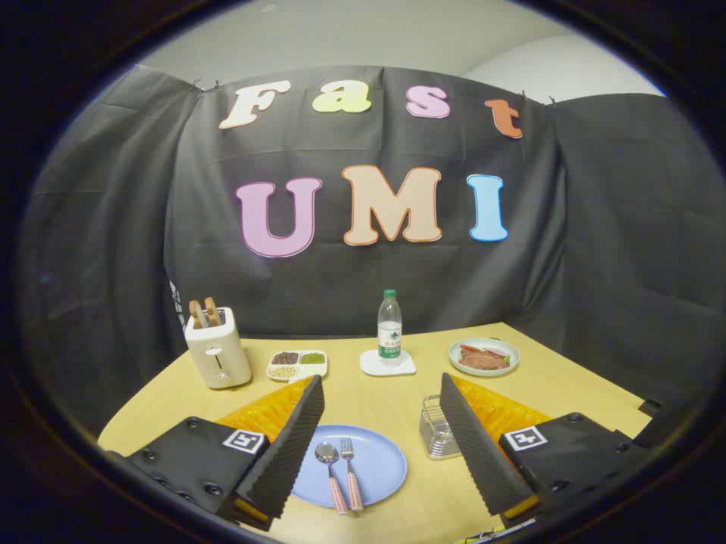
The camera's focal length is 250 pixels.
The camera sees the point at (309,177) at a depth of seven hundred seventy-seven millimetres.
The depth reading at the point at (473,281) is eight hundred fifty-two millimetres.
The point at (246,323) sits eight hundred twenty-five millimetres from the camera.
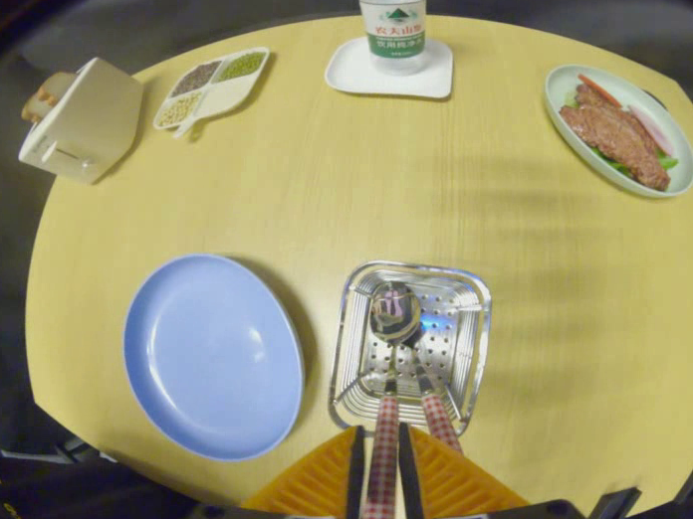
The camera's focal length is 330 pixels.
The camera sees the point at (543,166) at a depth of two hundred fifty-nine millimetres.
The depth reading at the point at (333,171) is three hundred two millimetres.
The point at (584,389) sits two hundred six millimetres from the camera.
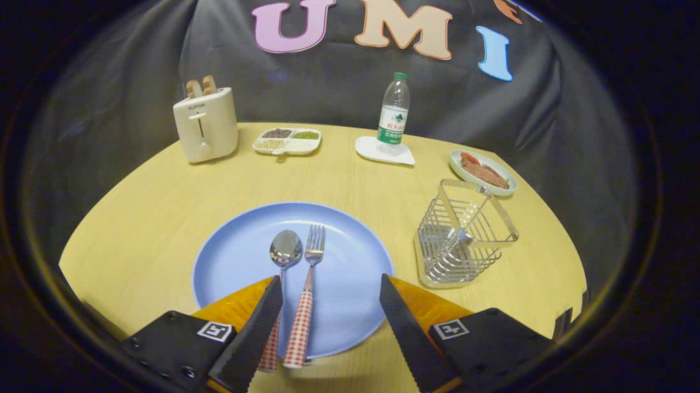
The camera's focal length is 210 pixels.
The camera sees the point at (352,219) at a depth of two hundred fifty-four millimetres.
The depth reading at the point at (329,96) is six hundred twenty-three millimetres.
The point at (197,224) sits two hundred forty-nine millimetres from the camera.
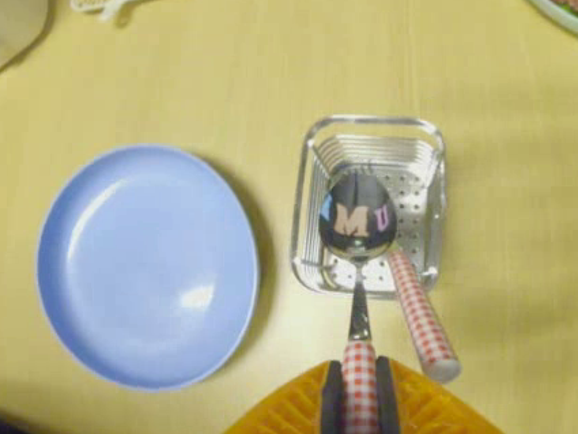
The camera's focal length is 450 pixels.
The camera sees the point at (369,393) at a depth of one hundred twenty-six millimetres.
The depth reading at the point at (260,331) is three hundred twenty-six millimetres.
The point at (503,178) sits two hundred ninety-nine millimetres from the camera.
